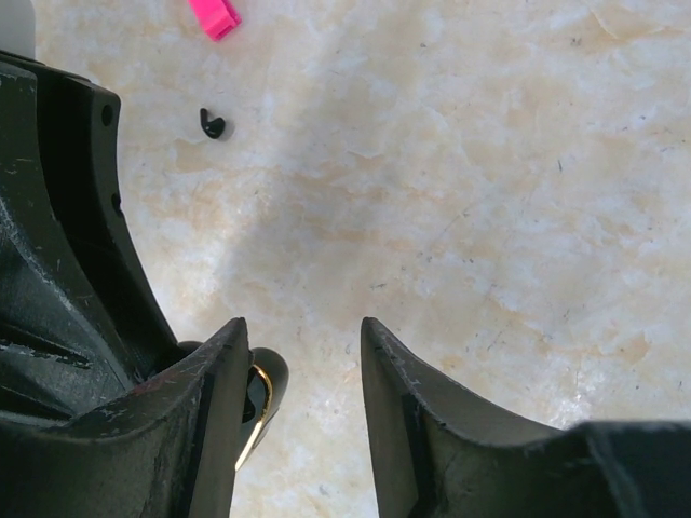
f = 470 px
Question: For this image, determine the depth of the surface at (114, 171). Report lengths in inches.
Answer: 6.7 inches.

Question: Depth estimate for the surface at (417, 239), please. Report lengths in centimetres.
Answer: The camera is 33.7 centimetres from the surface at (417, 239).

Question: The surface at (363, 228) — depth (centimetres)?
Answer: It's about 34.6 centimetres away.

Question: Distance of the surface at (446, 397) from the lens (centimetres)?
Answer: Looks like 8.6 centimetres.

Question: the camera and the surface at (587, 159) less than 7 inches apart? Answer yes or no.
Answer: No.

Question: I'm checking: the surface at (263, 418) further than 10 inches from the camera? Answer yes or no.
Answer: No.

